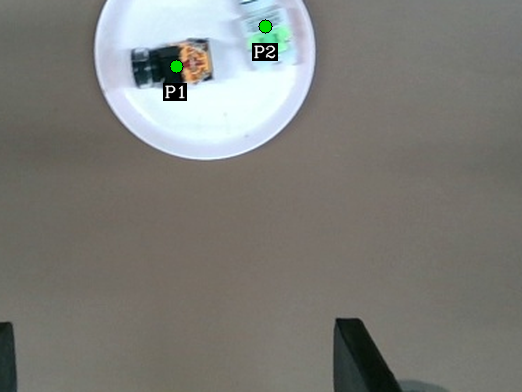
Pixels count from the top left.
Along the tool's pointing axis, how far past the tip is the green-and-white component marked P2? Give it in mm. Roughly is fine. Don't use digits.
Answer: Two hundred eighty-three millimetres.
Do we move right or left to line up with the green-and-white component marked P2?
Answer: Right.
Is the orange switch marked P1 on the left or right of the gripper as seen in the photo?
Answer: Left.
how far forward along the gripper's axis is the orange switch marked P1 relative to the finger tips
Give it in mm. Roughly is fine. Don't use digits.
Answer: Two hundred ninety-three millimetres.
